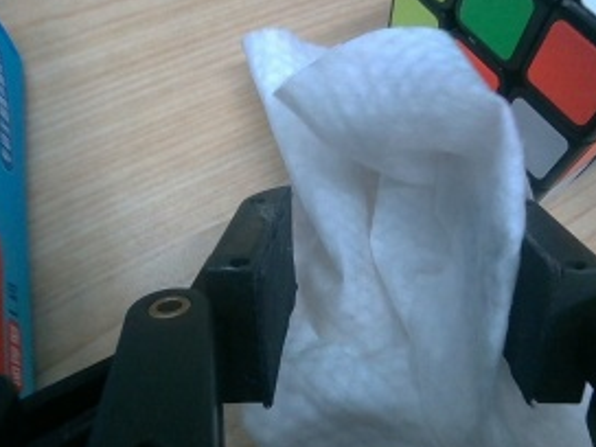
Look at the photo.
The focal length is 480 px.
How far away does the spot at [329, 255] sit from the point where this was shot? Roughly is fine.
approximately 4 inches

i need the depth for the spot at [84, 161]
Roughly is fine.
approximately 5 inches

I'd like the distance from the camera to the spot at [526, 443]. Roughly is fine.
approximately 3 inches

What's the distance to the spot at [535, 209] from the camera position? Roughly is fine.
approximately 3 inches

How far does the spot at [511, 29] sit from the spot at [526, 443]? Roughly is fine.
approximately 3 inches

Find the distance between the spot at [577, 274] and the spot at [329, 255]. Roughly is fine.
approximately 2 inches

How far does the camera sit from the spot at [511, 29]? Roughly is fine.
approximately 3 inches

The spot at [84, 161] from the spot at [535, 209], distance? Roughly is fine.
approximately 4 inches

